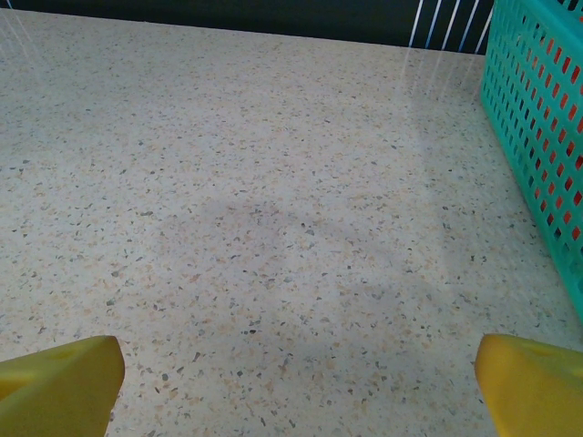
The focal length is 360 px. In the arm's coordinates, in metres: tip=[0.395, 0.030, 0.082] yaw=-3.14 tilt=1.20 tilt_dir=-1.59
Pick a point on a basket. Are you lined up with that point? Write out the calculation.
Basket: at (538, 118)
Where the gripper would land if lowered straight down: (290, 424)
Offset right in the picture ~ 0.141 m
Offset up in the picture ~ 0.144 m
Picture right, in the arm's axes = (cos(yaw), sin(yaw)) = (cos(-3.14), sin(-3.14)) = (-1.000, -0.002)
Picture up, in the arm's axes = (-sin(yaw), cos(yaw)) = (0.002, -1.000)
Move = offset right * picture right + offset up * picture up = 0.141 * (-1.000, -0.002) + 0.144 * (0.002, -1.000) = (-0.141, -0.144) m
Goal = tip + move = (0.395, 0.030) + (-0.141, -0.144) = (0.254, -0.114) m
Length of the move = sqrt((-0.141)**2 + (-0.144)**2) = 0.202 m
Lined up (within 0.02 m)? 0.202 >= 0.02, so no
